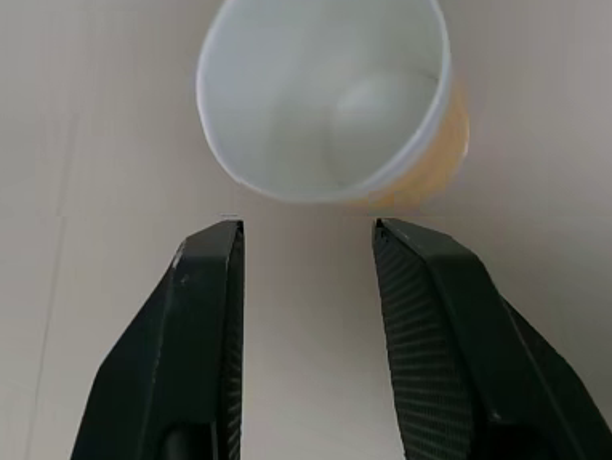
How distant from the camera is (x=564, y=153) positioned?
226mm

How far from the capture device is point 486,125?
23.5cm

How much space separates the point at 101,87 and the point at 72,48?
3.3 centimetres

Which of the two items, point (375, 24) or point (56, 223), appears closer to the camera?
point (375, 24)

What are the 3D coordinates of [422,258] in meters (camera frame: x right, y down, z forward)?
(0.014, 0.003, 0.080)

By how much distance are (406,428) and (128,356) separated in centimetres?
4.0

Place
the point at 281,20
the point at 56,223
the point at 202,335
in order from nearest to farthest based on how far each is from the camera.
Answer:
the point at 202,335, the point at 281,20, the point at 56,223

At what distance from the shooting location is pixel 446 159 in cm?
21.8

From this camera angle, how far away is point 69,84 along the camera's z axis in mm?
320

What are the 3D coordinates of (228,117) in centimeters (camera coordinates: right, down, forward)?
(-2.3, -3.4, 18.7)

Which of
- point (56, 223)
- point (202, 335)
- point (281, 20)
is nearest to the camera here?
point (202, 335)

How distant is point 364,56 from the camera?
230mm

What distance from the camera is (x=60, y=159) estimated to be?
317 millimetres

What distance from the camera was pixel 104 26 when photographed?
1.029ft

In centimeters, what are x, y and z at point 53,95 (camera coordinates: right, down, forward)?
(-13.5, -7.2, 32.4)

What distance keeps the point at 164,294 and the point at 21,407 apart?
0.922 feet

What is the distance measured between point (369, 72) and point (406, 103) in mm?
18

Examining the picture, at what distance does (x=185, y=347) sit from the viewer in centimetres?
6.7

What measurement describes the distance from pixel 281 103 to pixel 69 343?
17.1 cm

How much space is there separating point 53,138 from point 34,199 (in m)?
0.034

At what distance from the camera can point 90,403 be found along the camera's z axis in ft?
0.214

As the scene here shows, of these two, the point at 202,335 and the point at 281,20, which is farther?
the point at 281,20

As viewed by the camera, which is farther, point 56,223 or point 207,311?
point 56,223
